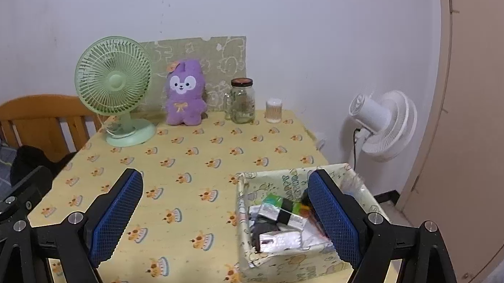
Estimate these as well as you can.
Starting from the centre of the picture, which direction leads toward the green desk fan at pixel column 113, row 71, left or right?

Left.

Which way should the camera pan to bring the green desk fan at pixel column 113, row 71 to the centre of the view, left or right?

Left.

